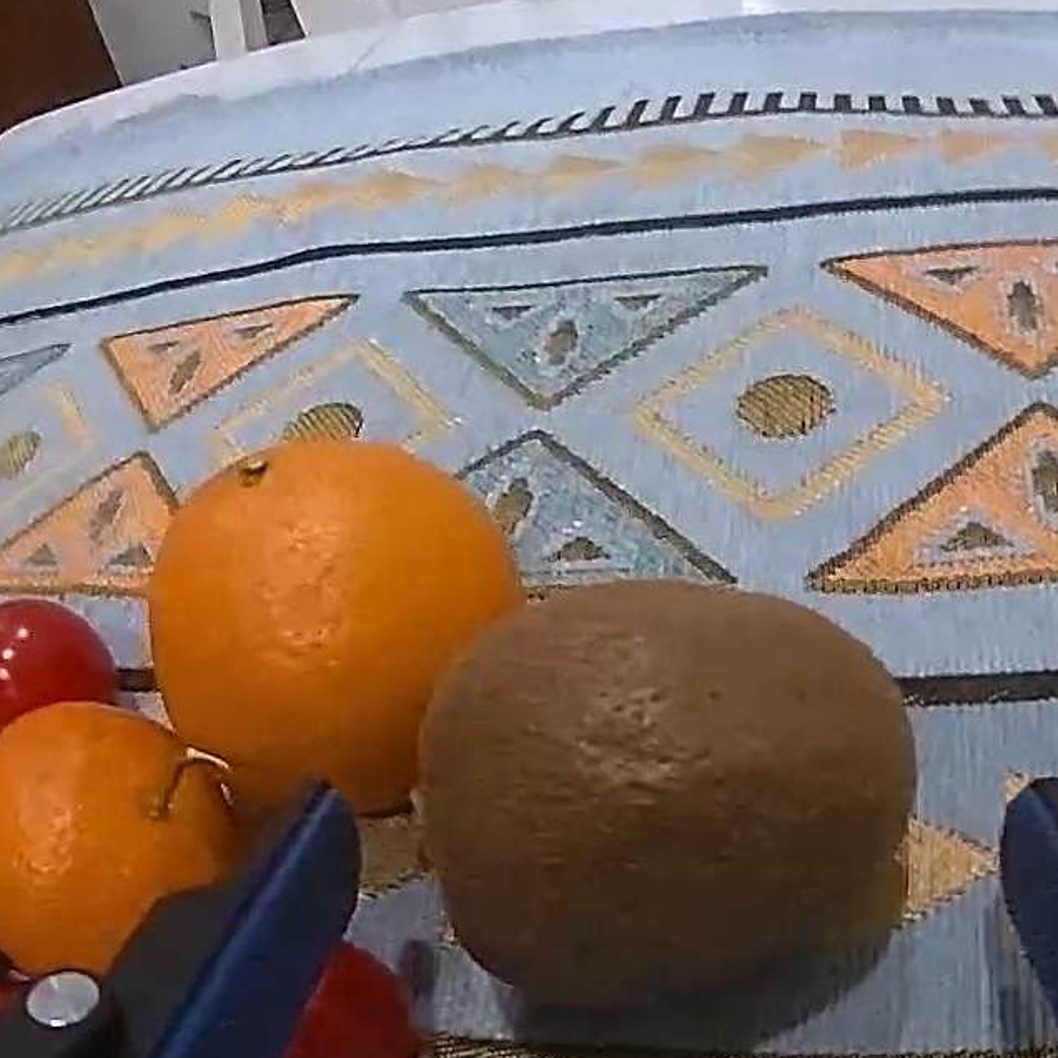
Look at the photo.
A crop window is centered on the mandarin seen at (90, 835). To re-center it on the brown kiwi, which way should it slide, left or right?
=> Right
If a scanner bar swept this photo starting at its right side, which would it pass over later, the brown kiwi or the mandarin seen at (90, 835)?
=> The mandarin
